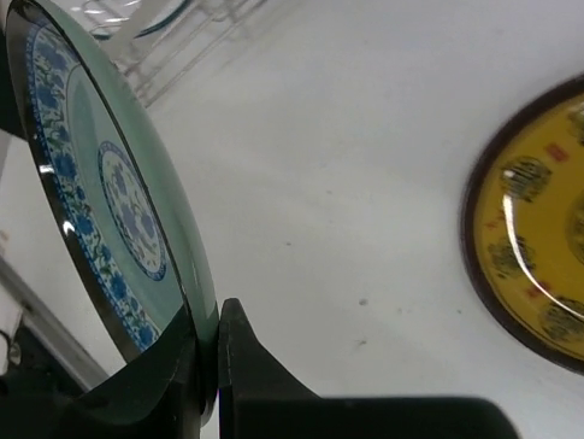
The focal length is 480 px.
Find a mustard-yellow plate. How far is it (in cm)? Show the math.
Pixel: (554, 257)
Edges: (537, 98), (537, 352)
Size in the image = 352 − 98 = 254 px
Real size ≈ 12.7 cm
Distance from the camera = focal length × real size / size in the image = 480 × 12.7 / 254 = 24.0 cm
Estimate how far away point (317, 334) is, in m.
0.33
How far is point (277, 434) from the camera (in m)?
0.03
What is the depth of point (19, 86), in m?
0.19
